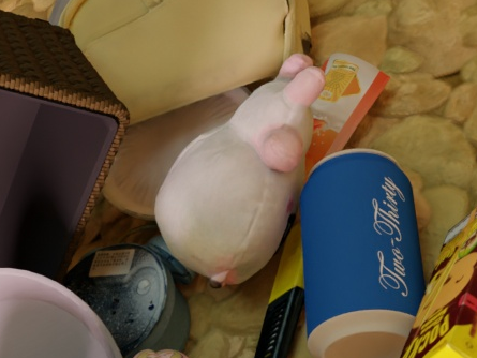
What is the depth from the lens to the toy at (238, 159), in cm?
73.7
